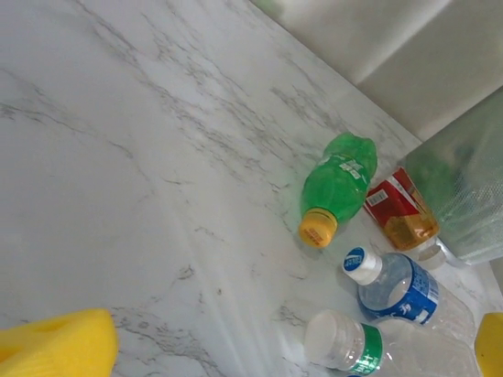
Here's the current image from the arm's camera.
To tap the red-labelled bottle @ (399, 209) on the edge nearest to the gripper, which edge should the gripper aim for, right or left as seen by the camera? Answer: left
Measured horizontally, which side edge of the photo is a shorter distance from the red-labelled bottle @ (399, 209): right or left? Answer: right
Measuring x from the photo's centre, increasing to the left, is the blue-labelled bottle @ (403, 288)'s horizontal error negative or positive? Answer: negative
